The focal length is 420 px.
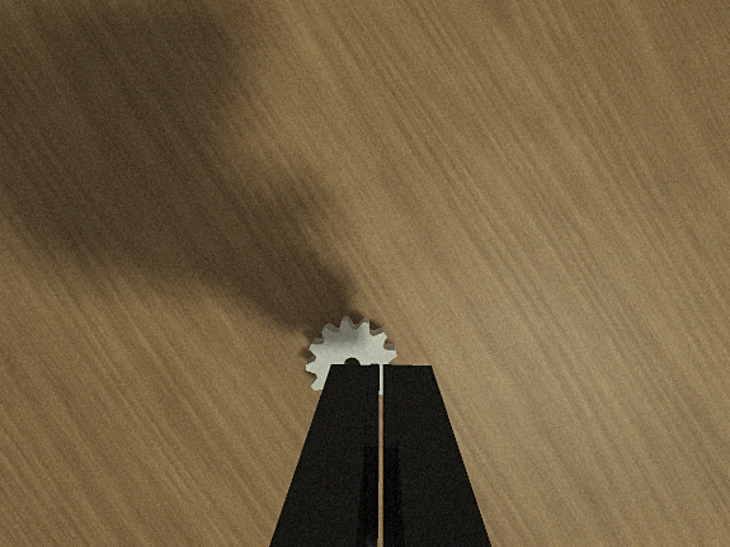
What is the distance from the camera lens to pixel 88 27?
0.524 feet

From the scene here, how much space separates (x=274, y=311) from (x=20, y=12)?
0.147 m

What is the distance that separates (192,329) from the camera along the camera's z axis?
16.9 cm

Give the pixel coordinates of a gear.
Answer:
(349,347)

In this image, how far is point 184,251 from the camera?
0.547ft

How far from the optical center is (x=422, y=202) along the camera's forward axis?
16.2cm

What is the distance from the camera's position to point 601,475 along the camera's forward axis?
0.170 metres

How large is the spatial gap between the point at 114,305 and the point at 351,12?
145 mm

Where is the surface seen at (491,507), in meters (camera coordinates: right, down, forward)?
(0.052, 0.095, 0.173)

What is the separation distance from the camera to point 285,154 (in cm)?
16.2

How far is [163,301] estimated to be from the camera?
0.169 m

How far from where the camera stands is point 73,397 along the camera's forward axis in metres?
0.173

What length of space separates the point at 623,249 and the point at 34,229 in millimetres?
229

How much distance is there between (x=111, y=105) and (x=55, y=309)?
83 mm

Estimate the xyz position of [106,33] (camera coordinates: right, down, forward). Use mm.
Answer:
(-97, -90, 160)
